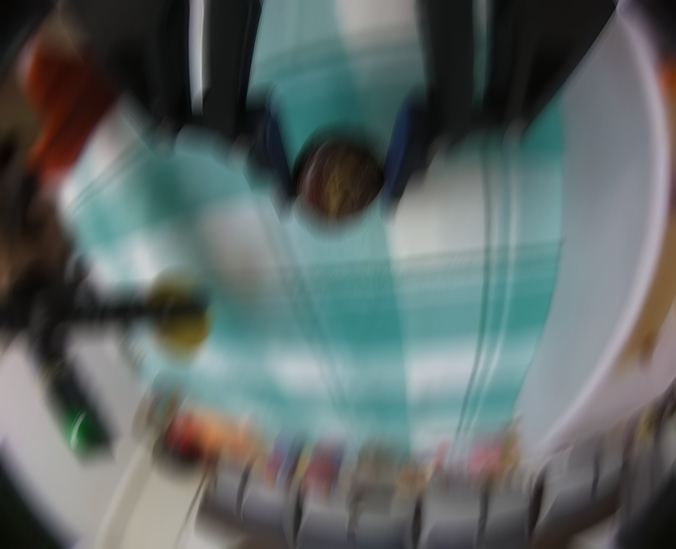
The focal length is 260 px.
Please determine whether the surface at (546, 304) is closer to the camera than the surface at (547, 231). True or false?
False
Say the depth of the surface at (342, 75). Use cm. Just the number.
13.8
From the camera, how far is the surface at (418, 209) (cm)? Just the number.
17.9
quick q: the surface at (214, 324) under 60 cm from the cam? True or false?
True
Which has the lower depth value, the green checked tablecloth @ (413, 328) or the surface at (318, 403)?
green checked tablecloth @ (413, 328)
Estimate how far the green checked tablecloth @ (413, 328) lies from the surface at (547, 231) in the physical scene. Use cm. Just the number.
15.2
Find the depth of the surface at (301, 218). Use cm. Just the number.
20.0
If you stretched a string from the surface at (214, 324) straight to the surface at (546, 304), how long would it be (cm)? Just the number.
37.5
